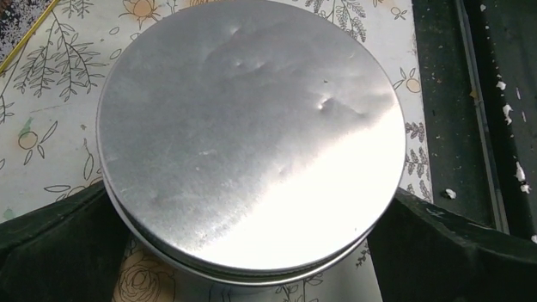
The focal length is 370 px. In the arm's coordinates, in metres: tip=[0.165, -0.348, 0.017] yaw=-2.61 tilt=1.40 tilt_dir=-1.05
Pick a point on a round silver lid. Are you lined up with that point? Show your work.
Round silver lid: pixel (252, 128)
Spot straight below the gripper: (247, 181)
Gap right in the picture ≈ -0.002 m
Gap up in the picture ≈ -0.010 m, after correcting for the viewing angle (in raw pixels, the point is above the landing spot)
Picture right, in the arm's axes = (cos(yaw), sin(yaw)) = (cos(-2.61), sin(-2.61)) = (-0.862, -0.507)
Picture up, in the arm's axes = (-sin(yaw), cos(yaw)) = (0.507, -0.862)
Move = gap right × picture right + gap up × picture up = -0.002 × (-0.862, -0.507) + (-0.010) × (0.507, -0.862) = (-0.003, 0.010) m
Target = tip + move = (0.165, -0.348) + (-0.003, 0.010) = (0.162, -0.338) m
Length of the move = √((-0.003)² + 0.010²) = 0.010 m
Lined up (within 0.02 m)? 0.010 < 0.02, so yes
